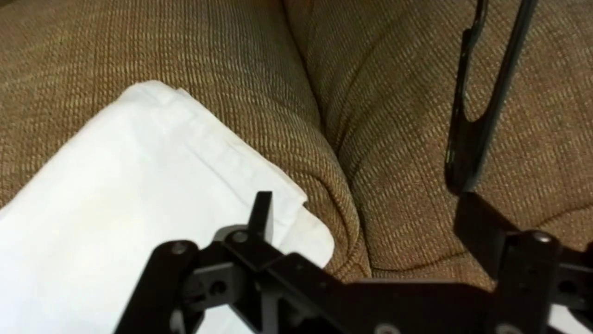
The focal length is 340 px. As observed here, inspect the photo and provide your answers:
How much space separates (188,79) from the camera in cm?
28.5

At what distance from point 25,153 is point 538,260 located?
0.316 m

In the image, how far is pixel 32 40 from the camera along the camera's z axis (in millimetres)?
310

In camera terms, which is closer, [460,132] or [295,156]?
[460,132]

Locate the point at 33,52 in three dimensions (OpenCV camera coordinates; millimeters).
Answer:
(-236, -103, 303)

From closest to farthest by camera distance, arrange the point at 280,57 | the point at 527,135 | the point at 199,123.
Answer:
1. the point at 199,123
2. the point at 527,135
3. the point at 280,57

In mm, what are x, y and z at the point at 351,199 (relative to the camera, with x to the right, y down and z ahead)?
(42, 25, 269)

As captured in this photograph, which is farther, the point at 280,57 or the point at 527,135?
the point at 280,57

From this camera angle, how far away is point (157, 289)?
3.52 inches

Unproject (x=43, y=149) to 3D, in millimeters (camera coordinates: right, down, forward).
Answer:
(-191, -14, 255)

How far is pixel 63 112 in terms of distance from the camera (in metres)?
0.268

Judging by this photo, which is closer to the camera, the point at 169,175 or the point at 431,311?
the point at 431,311

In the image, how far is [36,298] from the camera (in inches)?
8.35

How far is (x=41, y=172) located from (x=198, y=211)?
4.12 inches

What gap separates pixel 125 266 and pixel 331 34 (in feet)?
0.923

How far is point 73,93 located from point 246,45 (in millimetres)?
150

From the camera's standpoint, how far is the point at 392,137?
276 millimetres

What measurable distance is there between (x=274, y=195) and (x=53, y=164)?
5.77 inches

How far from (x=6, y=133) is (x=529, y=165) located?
0.397m

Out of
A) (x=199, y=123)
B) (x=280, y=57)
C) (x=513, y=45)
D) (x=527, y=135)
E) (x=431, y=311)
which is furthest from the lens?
(x=280, y=57)

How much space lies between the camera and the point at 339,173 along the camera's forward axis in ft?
0.908

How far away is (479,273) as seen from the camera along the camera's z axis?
26.5 centimetres

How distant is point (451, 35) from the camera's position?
11.02 inches
